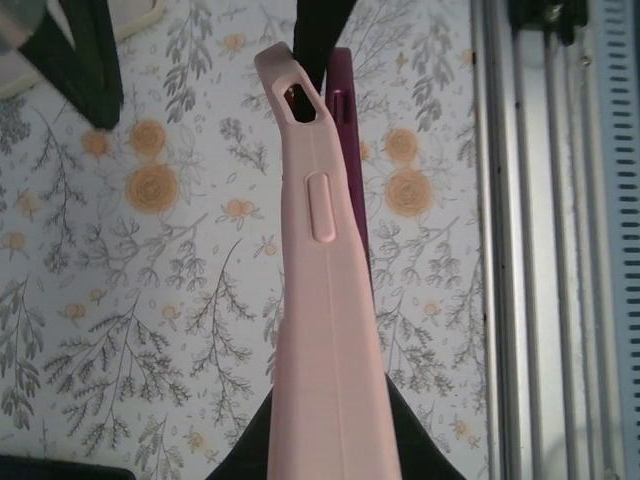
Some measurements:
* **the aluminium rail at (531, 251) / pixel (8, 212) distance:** 41.1 cm
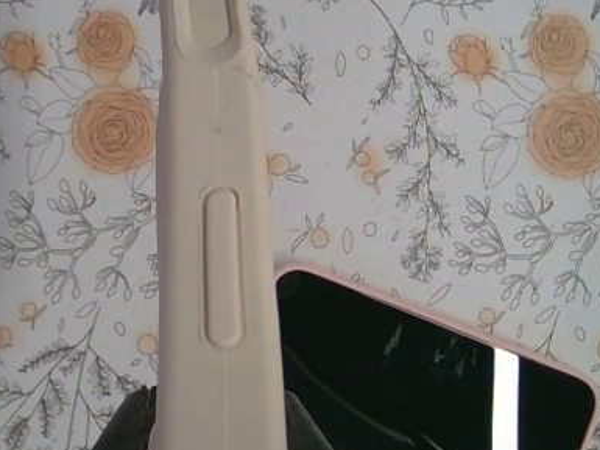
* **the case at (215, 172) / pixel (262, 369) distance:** 2.2 cm
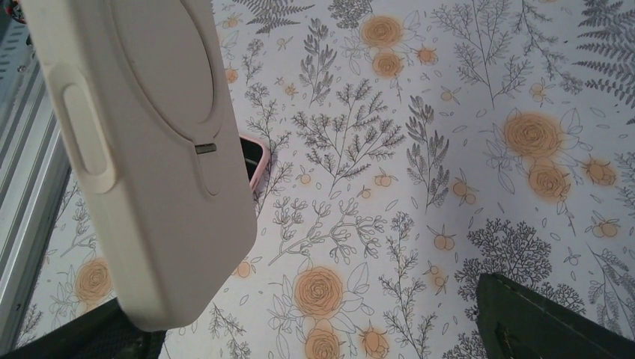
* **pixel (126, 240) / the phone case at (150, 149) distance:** 2.3 cm
